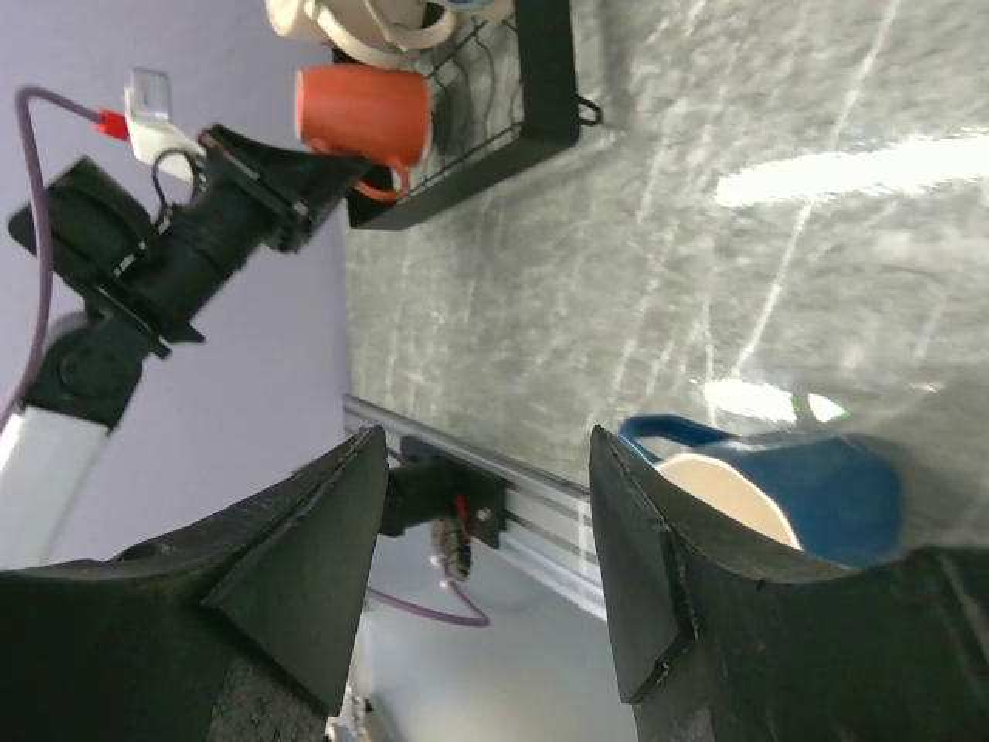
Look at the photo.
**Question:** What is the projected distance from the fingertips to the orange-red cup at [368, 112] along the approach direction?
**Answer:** Around 40.2 cm forward.

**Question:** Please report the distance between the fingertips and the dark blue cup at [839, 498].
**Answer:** Around 16.7 cm to the dark blue cup at [839, 498].

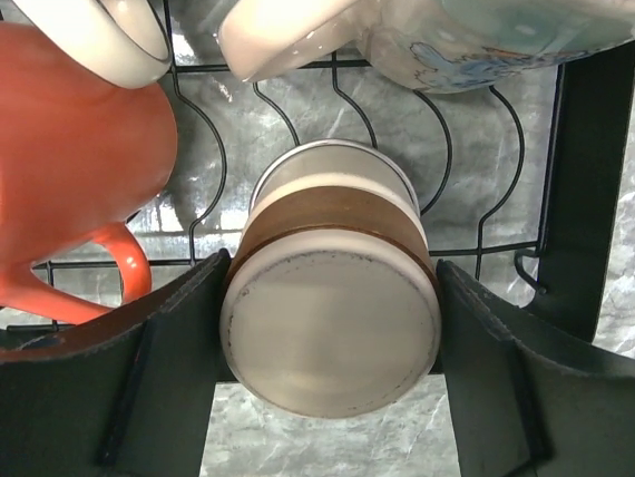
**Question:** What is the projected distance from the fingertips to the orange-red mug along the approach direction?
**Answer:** Around 2.0 cm forward.

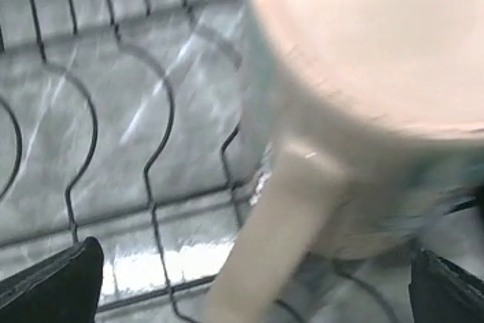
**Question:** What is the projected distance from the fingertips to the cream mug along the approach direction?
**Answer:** Around 1.3 cm forward.

